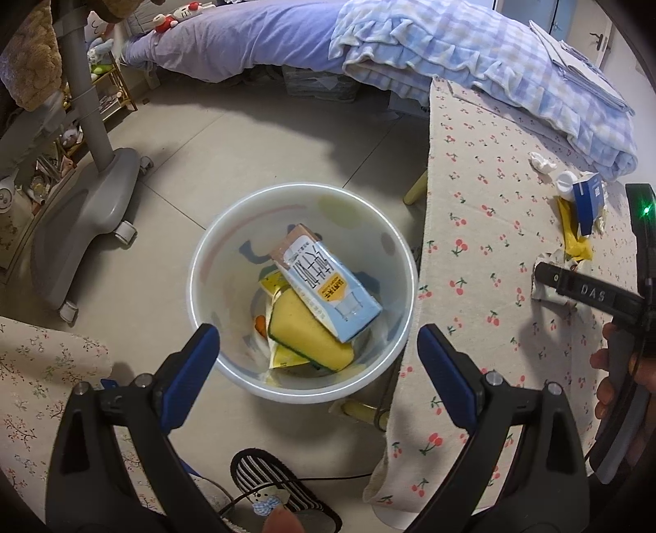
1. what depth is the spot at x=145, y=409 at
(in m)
Around 0.051 m.
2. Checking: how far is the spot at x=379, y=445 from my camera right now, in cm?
Around 36.4 cm.
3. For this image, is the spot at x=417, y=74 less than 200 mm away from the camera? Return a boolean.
False
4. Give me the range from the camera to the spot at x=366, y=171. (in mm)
Around 640 mm.
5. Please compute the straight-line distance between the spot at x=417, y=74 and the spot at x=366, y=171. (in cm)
Around 30.7 cm.
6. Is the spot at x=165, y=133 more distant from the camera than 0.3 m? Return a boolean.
True
